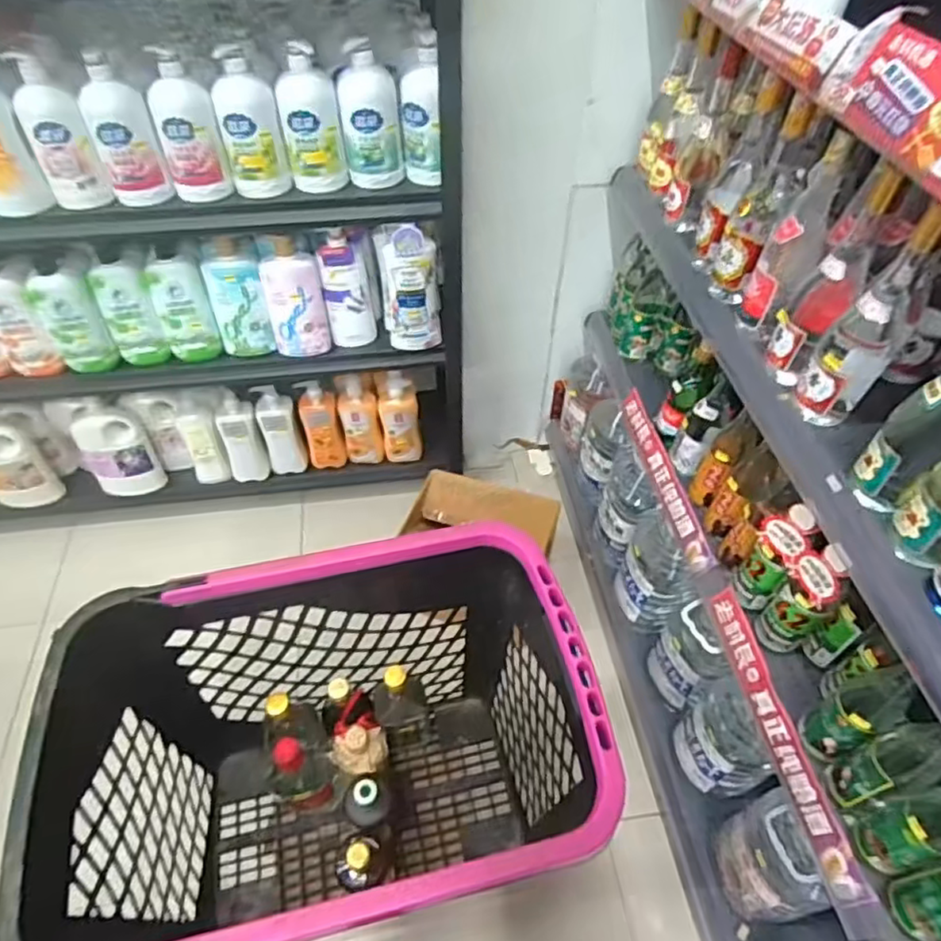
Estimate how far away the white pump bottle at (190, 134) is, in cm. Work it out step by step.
Edges: (160, 47), (210, 202)
True size ≈ 26.4 cm
Size in the image = √((210 − 160)² + (202 − 47)²) = 163 px
Focal length ≈ 630 px
Distance = focal length × true size / size in the image = 630 × 26.4 / 163 = 102.0 cm
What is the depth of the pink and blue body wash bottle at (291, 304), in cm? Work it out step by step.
Edges: (280, 235), (307, 357)
True size ≈ 25.4 cm
Size in the image = √((307 − 280)² + (357 − 235)²) = 125 px
Distance = focal length × true size / size in the image = 630 × 25.4 / 125 = 128.0 cm
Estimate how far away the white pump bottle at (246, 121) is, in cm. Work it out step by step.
Edges: (229, 44), (268, 199)
True size ≈ 26.2 cm
Size in the image = √((268 − 229)² + (199 − 44)²) = 160 px
Distance = focal length × true size / size in the image = 630 × 26.2 / 160 = 103.2 cm
